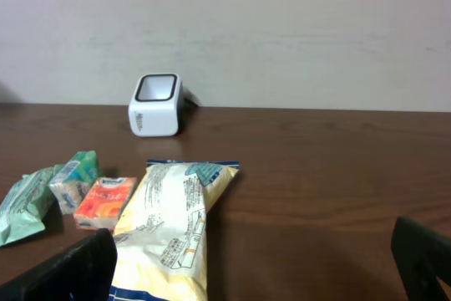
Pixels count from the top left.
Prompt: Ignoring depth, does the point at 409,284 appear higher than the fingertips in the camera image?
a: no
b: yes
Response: a: no

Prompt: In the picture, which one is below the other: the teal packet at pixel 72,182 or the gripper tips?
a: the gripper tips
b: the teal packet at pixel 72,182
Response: a: the gripper tips

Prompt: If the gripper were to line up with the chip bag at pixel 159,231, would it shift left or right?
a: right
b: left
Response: b: left

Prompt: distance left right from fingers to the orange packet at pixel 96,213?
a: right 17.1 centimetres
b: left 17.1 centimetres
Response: b: left 17.1 centimetres

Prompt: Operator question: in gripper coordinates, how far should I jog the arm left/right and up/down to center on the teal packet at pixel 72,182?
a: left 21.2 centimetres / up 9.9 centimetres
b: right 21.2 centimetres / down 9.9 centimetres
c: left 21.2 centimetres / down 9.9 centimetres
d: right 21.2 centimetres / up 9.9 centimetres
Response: c: left 21.2 centimetres / down 9.9 centimetres

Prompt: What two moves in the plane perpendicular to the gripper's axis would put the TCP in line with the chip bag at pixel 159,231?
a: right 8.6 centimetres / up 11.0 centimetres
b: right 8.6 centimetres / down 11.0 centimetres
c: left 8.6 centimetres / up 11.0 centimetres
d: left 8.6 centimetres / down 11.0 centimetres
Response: d: left 8.6 centimetres / down 11.0 centimetres

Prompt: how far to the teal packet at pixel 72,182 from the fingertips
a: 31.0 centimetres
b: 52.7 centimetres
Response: a: 31.0 centimetres

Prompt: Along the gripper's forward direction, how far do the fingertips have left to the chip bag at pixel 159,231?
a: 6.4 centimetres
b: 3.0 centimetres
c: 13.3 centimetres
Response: c: 13.3 centimetres

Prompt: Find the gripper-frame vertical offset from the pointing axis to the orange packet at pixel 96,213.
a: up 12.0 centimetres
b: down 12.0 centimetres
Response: b: down 12.0 centimetres

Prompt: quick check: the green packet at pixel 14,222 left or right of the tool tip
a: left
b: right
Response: a: left

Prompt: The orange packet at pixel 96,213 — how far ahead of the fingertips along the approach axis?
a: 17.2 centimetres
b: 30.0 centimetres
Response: a: 17.2 centimetres

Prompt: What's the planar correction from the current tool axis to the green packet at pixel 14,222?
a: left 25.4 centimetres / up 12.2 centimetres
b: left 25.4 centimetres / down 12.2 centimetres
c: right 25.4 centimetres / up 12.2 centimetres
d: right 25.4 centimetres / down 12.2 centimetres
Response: b: left 25.4 centimetres / down 12.2 centimetres

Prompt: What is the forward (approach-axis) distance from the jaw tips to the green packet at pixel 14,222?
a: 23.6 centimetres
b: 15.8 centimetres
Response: b: 15.8 centimetres

